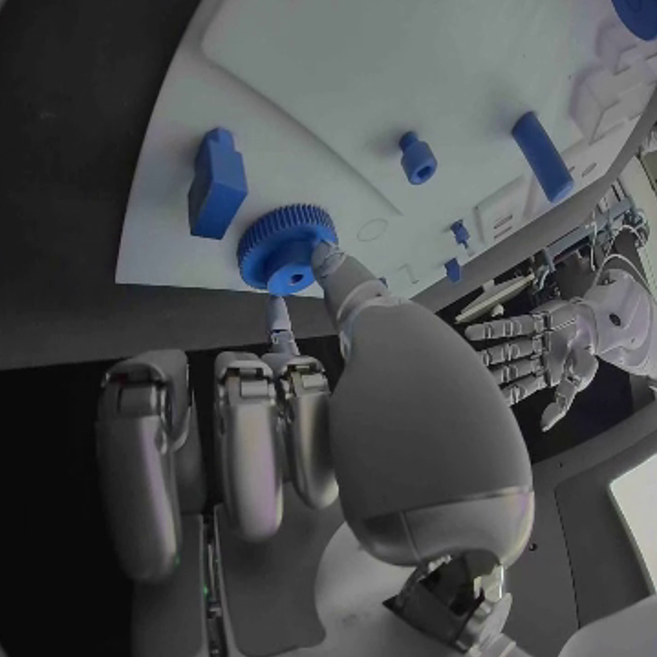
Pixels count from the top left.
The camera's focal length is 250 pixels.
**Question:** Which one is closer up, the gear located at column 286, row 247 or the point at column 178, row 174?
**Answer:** the point at column 178, row 174

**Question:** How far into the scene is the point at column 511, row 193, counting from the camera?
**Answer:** roughly 16.2 centimetres

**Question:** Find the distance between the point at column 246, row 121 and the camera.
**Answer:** roughly 6.9 centimetres

